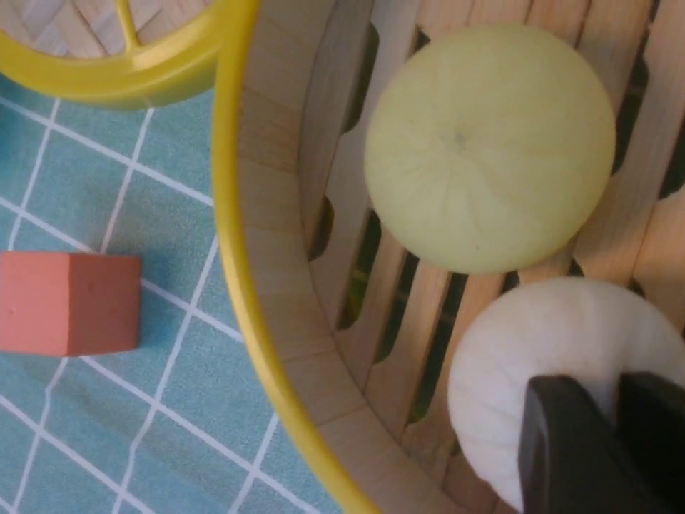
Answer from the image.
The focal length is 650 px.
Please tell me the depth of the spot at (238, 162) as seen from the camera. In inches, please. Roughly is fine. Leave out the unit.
6

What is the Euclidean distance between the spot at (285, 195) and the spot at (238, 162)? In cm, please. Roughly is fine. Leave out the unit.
2

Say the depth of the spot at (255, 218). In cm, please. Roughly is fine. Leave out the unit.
16

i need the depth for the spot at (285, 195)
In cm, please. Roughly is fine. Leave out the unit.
18

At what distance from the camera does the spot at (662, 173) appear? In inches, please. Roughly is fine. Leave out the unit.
6

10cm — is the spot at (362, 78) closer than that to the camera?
no

